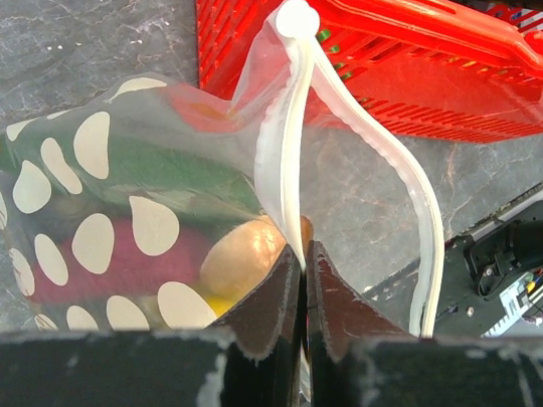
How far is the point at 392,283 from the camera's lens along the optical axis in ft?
1.480

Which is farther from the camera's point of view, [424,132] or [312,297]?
[424,132]

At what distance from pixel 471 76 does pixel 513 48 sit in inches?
3.16

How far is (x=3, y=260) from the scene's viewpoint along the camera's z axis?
0.306 meters

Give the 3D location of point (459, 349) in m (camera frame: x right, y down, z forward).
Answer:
(0.014, 0.011, 0.032)

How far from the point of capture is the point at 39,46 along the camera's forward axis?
1.101ft

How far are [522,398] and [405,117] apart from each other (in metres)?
0.383

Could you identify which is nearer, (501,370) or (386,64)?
(501,370)

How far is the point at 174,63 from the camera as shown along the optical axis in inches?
14.95

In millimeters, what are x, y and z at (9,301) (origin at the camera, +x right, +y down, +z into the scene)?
(-173, 65, 304)

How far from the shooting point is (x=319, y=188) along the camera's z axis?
0.428 m

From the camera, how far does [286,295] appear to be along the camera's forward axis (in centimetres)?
9.7

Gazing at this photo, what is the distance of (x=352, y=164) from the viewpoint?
17.73 inches

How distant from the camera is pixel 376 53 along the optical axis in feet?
0.768

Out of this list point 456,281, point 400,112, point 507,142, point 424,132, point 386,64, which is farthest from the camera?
point 507,142

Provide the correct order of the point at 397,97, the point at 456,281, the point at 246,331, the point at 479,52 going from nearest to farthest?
the point at 246,331 → the point at 479,52 → the point at 397,97 → the point at 456,281

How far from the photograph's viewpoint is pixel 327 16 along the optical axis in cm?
17.5

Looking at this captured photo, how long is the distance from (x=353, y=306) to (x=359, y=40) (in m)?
0.161

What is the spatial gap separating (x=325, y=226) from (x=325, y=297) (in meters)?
0.330

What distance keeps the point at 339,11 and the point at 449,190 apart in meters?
0.395

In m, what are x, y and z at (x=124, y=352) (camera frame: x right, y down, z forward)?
(-0.011, 0.011, 0.034)

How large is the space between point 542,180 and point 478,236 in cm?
18.5

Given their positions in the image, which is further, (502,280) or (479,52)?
(502,280)
